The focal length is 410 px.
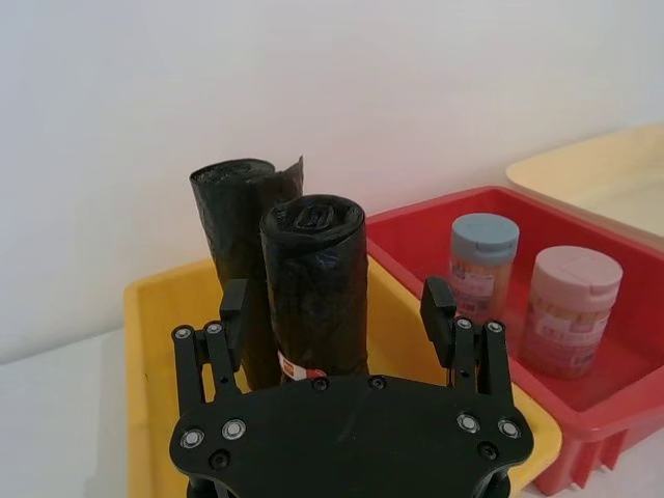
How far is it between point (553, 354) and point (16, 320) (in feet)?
1.27

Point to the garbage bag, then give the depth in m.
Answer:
(314, 280), 0.151 m

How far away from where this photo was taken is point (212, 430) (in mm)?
105

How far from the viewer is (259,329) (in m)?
0.23

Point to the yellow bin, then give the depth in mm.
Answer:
(144, 342), 247 mm

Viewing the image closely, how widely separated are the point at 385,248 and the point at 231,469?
0.28 metres

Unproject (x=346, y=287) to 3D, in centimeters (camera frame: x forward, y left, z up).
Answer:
(15.7, -0.5, -1.7)

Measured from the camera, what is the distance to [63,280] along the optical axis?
313mm

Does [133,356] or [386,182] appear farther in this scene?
[386,182]

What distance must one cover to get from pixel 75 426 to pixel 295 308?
0.670 ft

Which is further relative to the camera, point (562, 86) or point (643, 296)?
point (562, 86)

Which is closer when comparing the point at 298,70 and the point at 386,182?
the point at 298,70

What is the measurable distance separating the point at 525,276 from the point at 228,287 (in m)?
0.28

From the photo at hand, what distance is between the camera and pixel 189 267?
301 millimetres

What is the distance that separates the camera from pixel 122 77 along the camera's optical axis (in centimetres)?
27.3

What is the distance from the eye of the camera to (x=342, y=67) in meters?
0.34

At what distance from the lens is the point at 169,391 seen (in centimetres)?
26.1

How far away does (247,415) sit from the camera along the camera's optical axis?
0.357ft

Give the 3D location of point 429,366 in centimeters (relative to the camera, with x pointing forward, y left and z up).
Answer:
(24.0, -5.6, -7.3)
